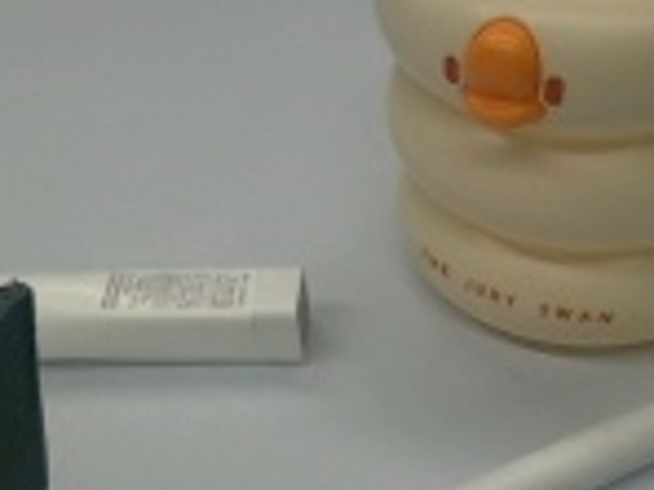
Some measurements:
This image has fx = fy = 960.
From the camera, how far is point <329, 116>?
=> 345 millimeters
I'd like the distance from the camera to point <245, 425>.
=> 242 millimeters
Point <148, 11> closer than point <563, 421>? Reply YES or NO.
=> NO
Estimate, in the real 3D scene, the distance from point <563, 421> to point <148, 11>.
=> 283 millimeters
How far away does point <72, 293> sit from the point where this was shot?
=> 255 millimeters
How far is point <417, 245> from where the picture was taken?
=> 253 millimeters
